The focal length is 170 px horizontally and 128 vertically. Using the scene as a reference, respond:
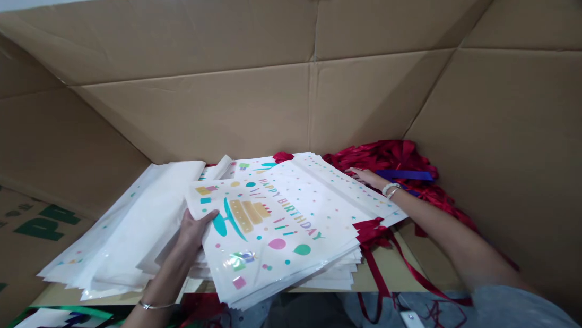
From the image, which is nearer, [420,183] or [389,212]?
[389,212]

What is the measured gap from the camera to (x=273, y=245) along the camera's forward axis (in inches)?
14.05

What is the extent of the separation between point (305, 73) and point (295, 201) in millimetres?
495

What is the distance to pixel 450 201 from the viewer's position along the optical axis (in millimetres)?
501

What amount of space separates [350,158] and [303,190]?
302 millimetres

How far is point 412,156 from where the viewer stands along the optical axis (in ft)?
1.972

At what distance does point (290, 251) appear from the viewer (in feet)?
1.159

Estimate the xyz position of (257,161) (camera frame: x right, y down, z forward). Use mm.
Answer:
(-150, -11, 725)

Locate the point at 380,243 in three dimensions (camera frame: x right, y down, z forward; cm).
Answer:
(21.2, 25.2, 39.7)

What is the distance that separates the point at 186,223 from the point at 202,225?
41 mm

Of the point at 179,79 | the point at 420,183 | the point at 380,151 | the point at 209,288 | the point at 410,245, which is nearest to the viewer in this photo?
the point at 209,288

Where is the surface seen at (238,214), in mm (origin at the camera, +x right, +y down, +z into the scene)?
(-138, 175, 416)

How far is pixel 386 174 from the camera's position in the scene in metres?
0.564

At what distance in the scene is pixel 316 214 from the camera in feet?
1.469

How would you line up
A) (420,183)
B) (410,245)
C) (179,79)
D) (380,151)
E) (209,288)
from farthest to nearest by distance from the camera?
(380,151), (420,183), (179,79), (410,245), (209,288)

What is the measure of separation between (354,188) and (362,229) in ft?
0.551

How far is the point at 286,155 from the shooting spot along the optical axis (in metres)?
0.681

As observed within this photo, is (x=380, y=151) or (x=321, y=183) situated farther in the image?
(x=380, y=151)

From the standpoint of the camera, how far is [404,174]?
55.7 centimetres

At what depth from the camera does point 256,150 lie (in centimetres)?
71.1

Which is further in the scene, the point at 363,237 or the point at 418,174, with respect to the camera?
the point at 418,174

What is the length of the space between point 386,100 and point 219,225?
2.240 ft

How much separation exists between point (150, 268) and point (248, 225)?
210mm
